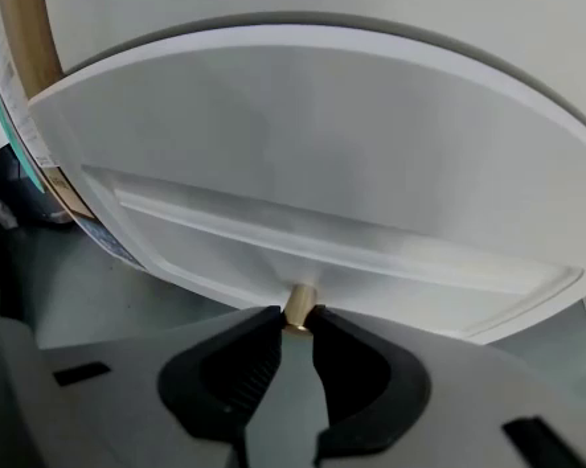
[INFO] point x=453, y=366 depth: 5 centimeters
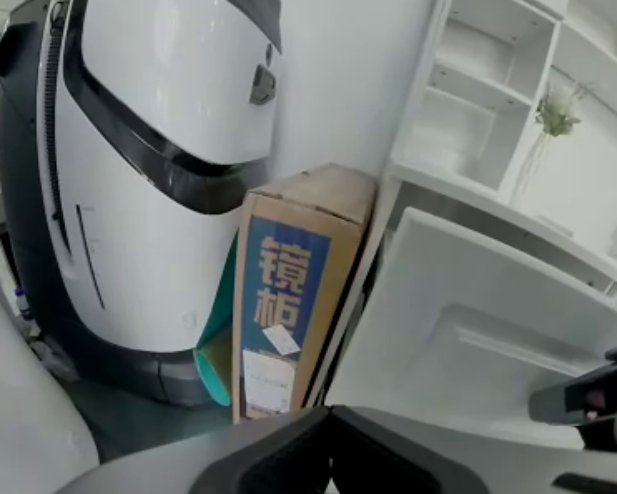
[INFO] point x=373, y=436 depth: 7 centimeters
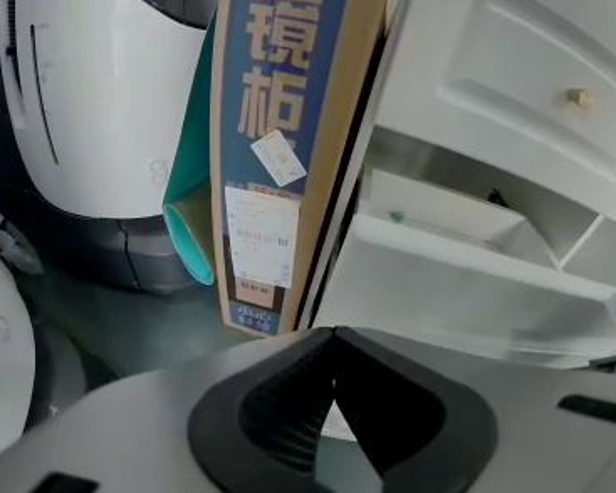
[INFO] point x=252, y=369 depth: 8 centimeters
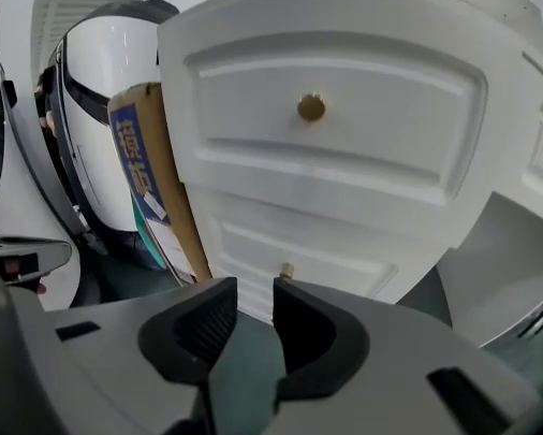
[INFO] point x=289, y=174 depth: 16 centimeters
